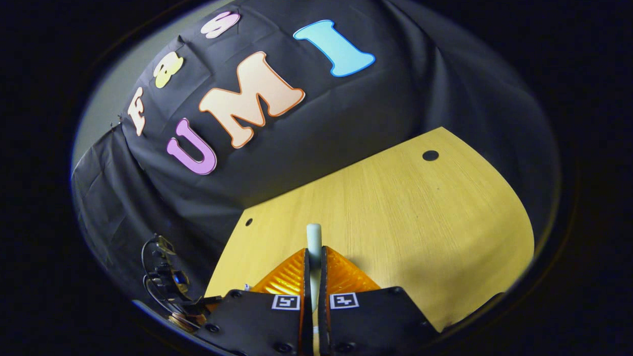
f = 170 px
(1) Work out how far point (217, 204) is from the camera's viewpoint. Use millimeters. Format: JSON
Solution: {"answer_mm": 754}
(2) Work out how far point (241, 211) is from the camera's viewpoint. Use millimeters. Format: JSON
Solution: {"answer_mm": 832}
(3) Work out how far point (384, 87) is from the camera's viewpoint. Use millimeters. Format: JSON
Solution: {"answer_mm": 426}
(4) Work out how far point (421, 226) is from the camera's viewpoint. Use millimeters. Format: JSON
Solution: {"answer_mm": 275}
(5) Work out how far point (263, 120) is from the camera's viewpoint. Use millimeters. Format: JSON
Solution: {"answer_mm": 546}
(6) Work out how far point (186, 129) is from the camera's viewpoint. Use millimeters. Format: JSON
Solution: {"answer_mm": 532}
